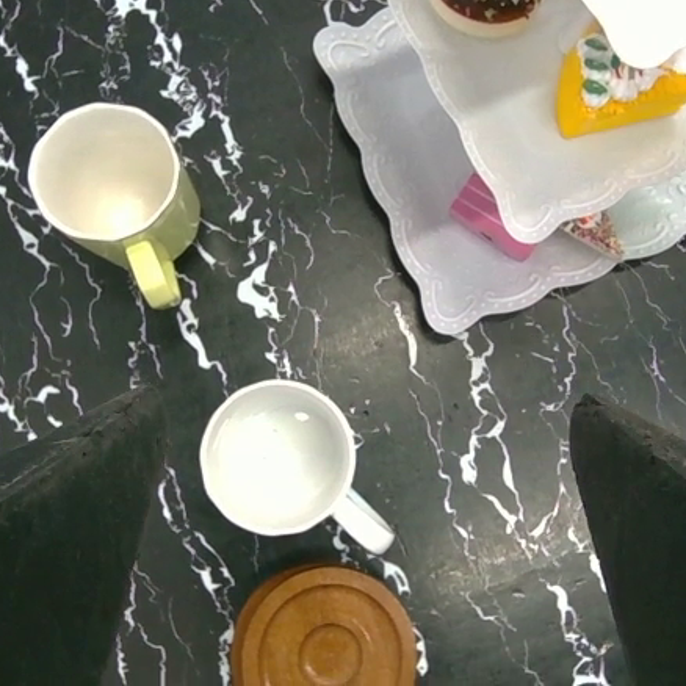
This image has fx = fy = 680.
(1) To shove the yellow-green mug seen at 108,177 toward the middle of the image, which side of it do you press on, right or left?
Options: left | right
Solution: left
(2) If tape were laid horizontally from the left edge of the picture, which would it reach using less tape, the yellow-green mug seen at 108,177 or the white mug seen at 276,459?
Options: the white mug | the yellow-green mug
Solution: the yellow-green mug
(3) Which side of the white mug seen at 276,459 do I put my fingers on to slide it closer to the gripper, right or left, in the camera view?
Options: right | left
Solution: left
